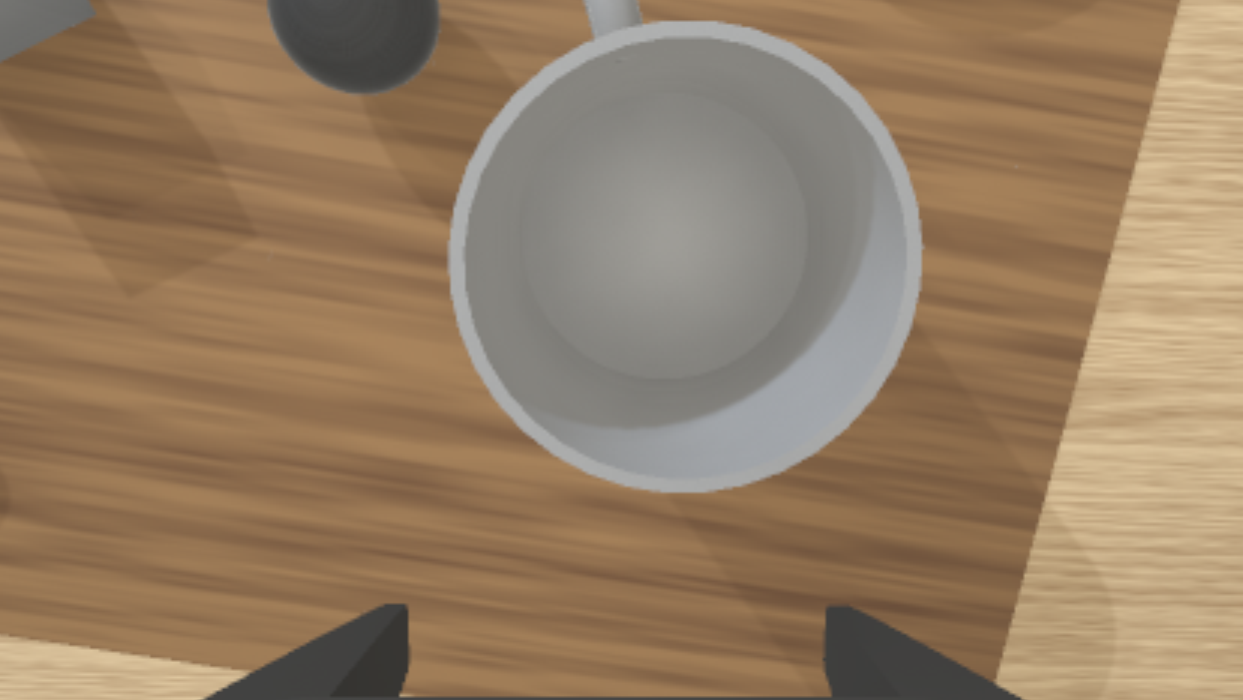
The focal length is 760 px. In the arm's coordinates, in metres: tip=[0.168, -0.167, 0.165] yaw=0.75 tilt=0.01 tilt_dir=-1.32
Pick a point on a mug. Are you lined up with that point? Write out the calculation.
Mug: pixel (683, 244)
Spot straight below the gripper: (621, 463)
Gap right in the picture ≈ 0.019 m
Gap up in the picture ≈ 0.070 m
Picture right, in the arm's axes = (cos(yaw), sin(yaw)) = (cos(0.75), sin(0.75)) = (0.732, 0.682)
Picture up, in the arm's axes = (-sin(yaw), cos(yaw)) = (-0.682, 0.732)
Move = gap right · picture right + gap up · picture up = 0.019 · (0.732, 0.682) + 0.070 · (-0.682, 0.732) = (-0.034, 0.064) m
Target = tip + move = (0.168, -0.167) + (-0.034, 0.064) = (0.134, -0.103) m
Distance to move = √((-0.034)² + 0.064²) = 0.072 m
Lined up (within 0.02 m)? 0.072 ≥ 0.02, so no
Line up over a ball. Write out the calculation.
Ball: pixel (352, 7)
Spot straight below the gripper: (621, 463)
Gap right in the picture ≈ -0.064 m
Gap up in the picture ≈ 0.128 m
Picture right, in the arm's axes = (cos(yaw), sin(yaw)) = (cos(0.75), sin(0.75)) = (0.732, 0.682)
Picture up, in the arm's axes = (-sin(yaw), cos(yaw)) = (-0.682, 0.732)
Move = gap right · picture right + gap up · picture up = -0.064 · (0.732, 0.682) + 0.128 · (-0.682, 0.732) = (-0.134, 0.050) m
Target = tip + move = (0.168, -0.167) + (-0.134, 0.050) = (0.034, -0.117) m
Distance to move = √((-0.134)² + 0.050²) = 0.143 m
Lined up before moving (within 0.02 m)? 0.143 ≥ 0.02, so no
